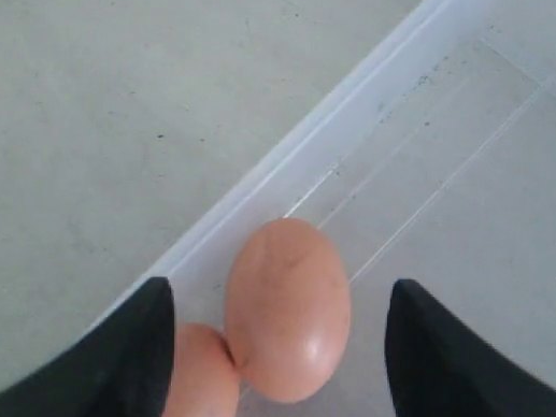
camera depth of the spot at 51,188:
9.2 in
the spot at 246,85/the spot at 515,336 farther from lens:
The spot at 246,85
the spot at 371,288 or the spot at 22,140 in front:
The spot at 371,288
measured distance the spot at 371,288 to the spot at 515,336:
2.1 in
range to the spot at 26,116:
9.6 in
depth to the spot at 362,201:
8.4 in
est. distance the spot at 246,85 to the spot at 362,201:
2.9 in
